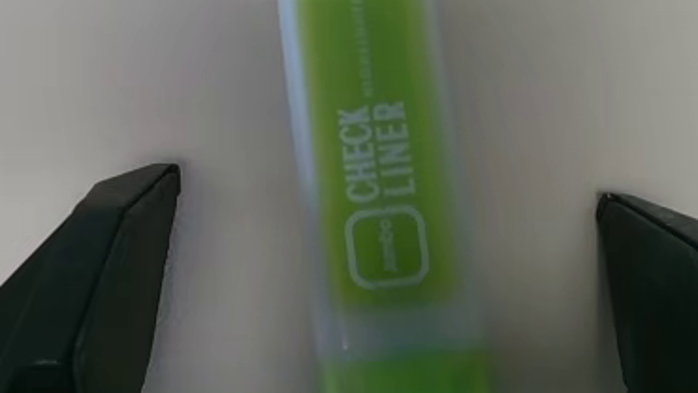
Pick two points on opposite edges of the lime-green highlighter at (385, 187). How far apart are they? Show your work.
Physical size ≈ 2.3 cm
Edge pixels: (305, 198), (458, 178)
Size in pixels = sqrt((458 - 305)^2 + (198 - 178)^2) = 154 px
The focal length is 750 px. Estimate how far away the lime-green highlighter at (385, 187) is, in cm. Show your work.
Distance from the camera = focal length * physical size / size in pixels = 750 * 2.3 / 154 = 11.2 cm
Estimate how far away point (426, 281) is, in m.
0.107
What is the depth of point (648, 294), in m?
0.100
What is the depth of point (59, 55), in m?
0.126
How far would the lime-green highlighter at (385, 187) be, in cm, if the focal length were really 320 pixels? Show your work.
Distance from the camera = focal length * physical size / size in pixels = 320 * 2.3 / 154 = 4.8 cm
